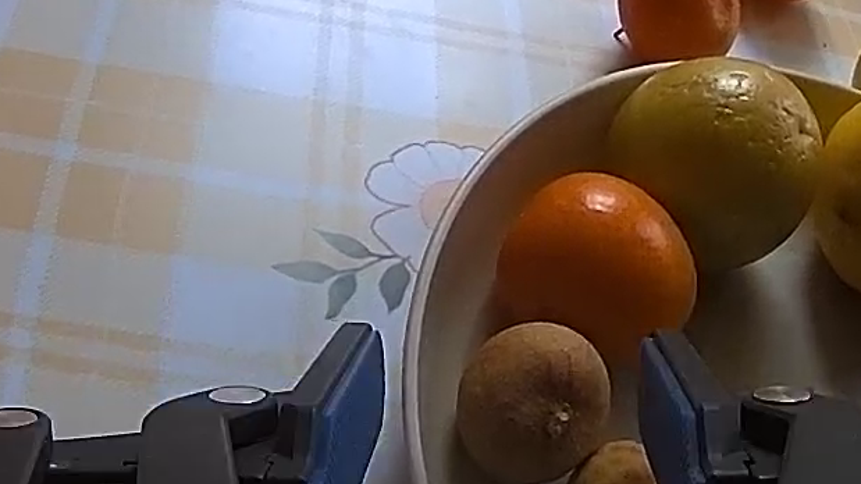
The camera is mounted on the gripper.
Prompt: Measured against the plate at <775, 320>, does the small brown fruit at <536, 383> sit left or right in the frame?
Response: left

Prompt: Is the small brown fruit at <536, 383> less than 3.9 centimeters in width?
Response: Yes

